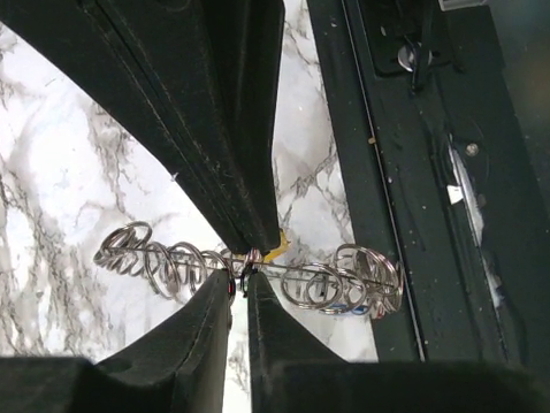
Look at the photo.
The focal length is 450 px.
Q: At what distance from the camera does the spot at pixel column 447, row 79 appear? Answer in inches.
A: Roughly 16.3 inches.
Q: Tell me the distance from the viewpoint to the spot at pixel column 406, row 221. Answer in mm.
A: Roughly 387 millimeters.
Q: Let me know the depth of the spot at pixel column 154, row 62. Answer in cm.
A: Roughly 9.5 centimeters.
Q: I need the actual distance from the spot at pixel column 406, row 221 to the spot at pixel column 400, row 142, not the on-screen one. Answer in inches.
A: Roughly 2.8 inches.
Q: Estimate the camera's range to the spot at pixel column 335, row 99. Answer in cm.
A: Roughly 42.5 centimeters.
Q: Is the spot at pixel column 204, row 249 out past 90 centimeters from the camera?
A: No.
